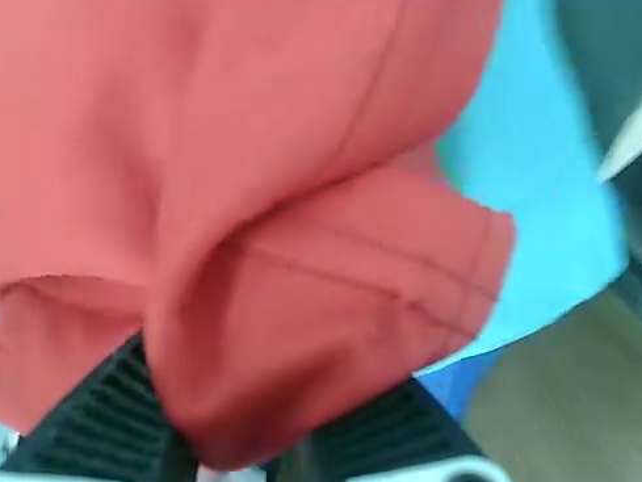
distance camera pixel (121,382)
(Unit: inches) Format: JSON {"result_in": 4}
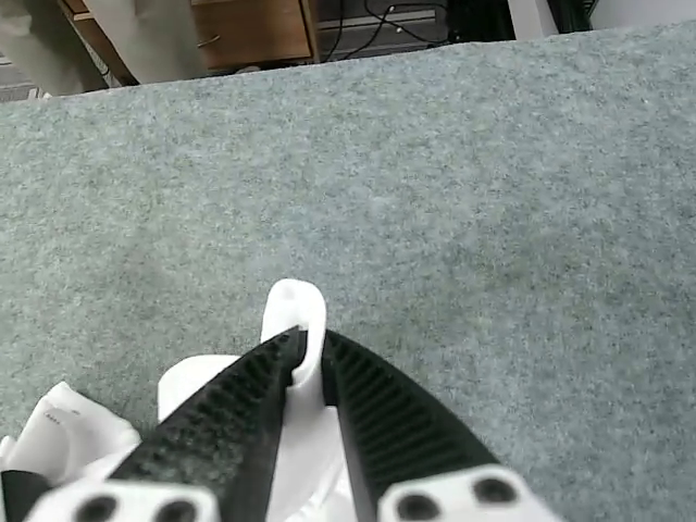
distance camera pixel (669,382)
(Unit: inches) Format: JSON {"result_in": 10}
